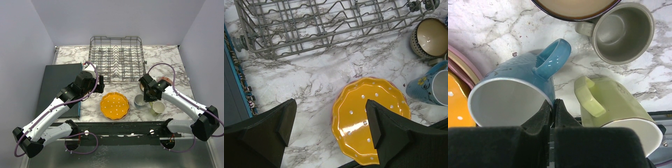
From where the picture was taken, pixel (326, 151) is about thirty-five centimetres away.
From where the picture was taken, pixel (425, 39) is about forty-two centimetres away.
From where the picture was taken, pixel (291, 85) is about thirty-five centimetres away.
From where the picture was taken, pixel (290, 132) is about thirteen centimetres away.
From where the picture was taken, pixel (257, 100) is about thirty-three centimetres away.
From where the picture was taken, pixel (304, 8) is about thirty-eight centimetres away.
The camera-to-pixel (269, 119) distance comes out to nine centimetres.
